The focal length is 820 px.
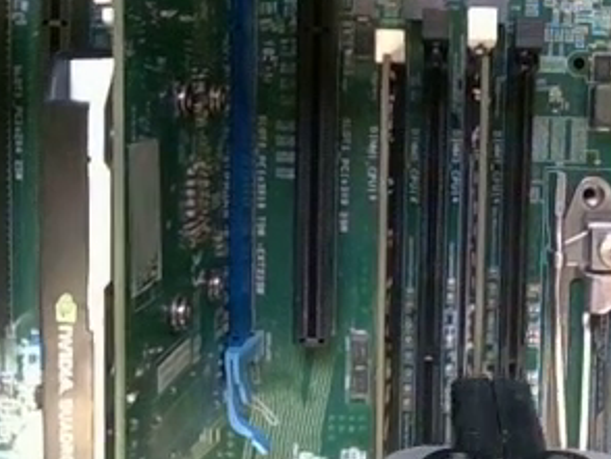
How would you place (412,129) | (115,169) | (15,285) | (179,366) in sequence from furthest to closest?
1. (15,285)
2. (412,129)
3. (179,366)
4. (115,169)

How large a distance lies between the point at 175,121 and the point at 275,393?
3.34 inches

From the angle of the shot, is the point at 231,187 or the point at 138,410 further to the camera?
the point at 231,187

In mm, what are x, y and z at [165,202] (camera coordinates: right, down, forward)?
(-25, -5, 156)

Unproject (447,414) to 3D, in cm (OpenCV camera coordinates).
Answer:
(3.5, 4.5, 20.4)

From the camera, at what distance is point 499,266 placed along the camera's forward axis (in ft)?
0.647

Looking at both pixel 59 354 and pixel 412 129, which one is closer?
pixel 59 354

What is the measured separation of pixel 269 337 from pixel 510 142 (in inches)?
3.03

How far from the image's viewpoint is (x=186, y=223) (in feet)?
0.549

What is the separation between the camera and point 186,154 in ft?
0.542

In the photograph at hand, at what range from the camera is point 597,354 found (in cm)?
19.4

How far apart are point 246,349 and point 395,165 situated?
5.8 cm

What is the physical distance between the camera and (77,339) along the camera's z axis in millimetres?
143

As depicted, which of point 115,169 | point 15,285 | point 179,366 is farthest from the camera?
point 15,285

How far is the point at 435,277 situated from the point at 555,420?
0.153 ft

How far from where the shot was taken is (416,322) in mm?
201

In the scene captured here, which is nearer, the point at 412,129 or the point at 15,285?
the point at 412,129

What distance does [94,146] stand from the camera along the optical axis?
0.450ft

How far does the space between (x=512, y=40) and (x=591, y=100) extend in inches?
0.95

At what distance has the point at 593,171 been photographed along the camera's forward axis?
0.629ft

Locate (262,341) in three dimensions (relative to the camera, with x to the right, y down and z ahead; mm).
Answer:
(-10, 28, 211)

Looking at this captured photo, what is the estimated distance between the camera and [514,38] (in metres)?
0.189

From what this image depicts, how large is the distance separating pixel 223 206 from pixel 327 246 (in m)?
0.028
